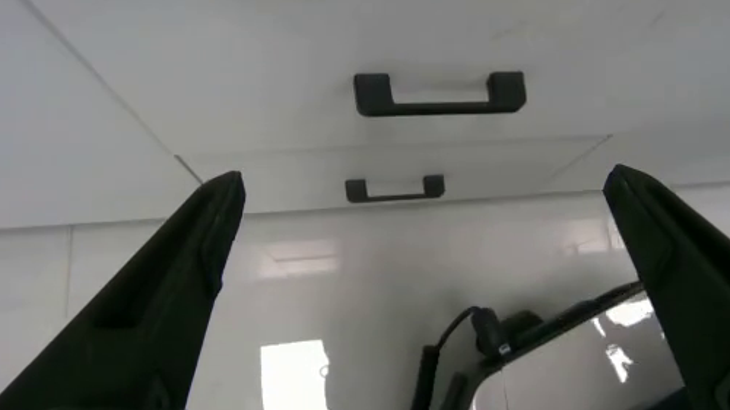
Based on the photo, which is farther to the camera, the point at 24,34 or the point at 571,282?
the point at 571,282

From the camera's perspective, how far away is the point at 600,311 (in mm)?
453

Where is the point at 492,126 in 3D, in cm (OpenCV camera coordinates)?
(9.7, -6.0, 35.7)

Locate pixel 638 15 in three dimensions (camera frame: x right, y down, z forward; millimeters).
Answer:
(140, -97, 235)

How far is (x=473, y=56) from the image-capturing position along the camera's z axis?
257 millimetres

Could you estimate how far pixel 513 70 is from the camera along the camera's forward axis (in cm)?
27.6

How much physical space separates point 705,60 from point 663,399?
349 mm

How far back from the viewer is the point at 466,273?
677 millimetres

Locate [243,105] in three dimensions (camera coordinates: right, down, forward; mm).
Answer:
(-72, -59, 291)

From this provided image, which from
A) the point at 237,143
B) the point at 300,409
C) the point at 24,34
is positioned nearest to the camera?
the point at 24,34

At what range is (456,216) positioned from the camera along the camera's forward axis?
2.249 feet

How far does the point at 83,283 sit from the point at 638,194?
690 mm

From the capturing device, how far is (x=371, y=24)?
22.5 cm

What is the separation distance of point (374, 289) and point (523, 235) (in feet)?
0.764

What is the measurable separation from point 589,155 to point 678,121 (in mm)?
85

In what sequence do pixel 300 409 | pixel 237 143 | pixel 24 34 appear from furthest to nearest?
pixel 300 409, pixel 237 143, pixel 24 34

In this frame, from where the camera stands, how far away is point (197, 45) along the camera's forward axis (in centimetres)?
23.0

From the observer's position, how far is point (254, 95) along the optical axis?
28.0 centimetres

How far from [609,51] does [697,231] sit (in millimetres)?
209

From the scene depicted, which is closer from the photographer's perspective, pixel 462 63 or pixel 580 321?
pixel 462 63

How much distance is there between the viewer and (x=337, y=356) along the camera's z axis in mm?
649

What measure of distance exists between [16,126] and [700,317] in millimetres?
353

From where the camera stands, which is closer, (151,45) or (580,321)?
(151,45)
